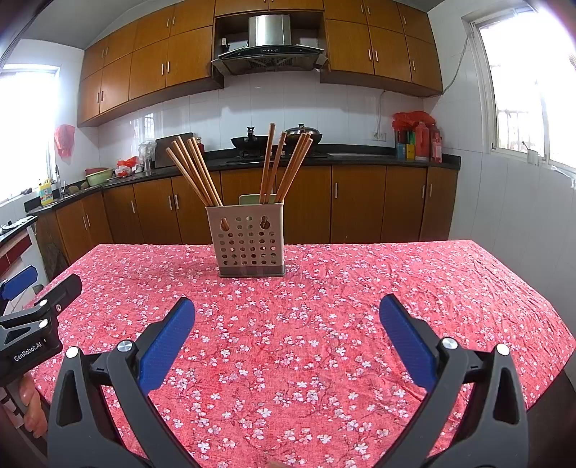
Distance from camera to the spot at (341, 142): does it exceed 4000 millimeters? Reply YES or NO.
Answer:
NO
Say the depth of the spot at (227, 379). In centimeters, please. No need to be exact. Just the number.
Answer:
21
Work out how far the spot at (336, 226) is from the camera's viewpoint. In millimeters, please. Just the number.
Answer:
1607
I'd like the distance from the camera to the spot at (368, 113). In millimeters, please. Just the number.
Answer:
1785
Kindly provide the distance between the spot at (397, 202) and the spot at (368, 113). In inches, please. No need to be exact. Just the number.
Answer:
37
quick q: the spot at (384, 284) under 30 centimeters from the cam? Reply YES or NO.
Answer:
NO
